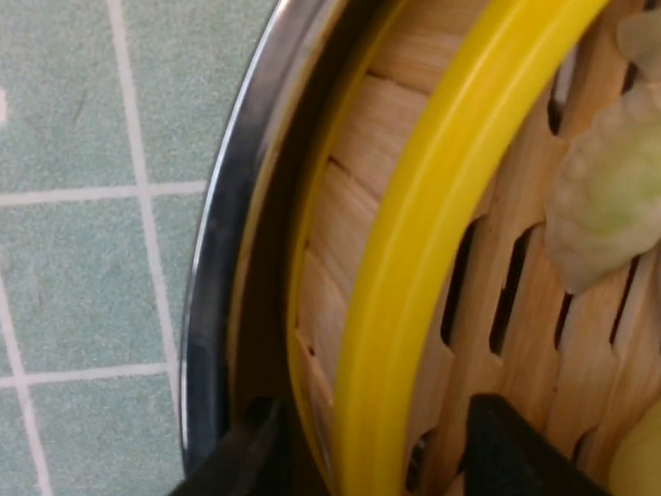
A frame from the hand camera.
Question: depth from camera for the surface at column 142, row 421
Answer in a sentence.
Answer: That's 19.4cm.

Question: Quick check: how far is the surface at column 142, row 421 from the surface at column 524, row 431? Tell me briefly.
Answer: About 12.7cm apart.

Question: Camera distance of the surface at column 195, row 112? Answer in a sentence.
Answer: I'd estimate 17.2cm.

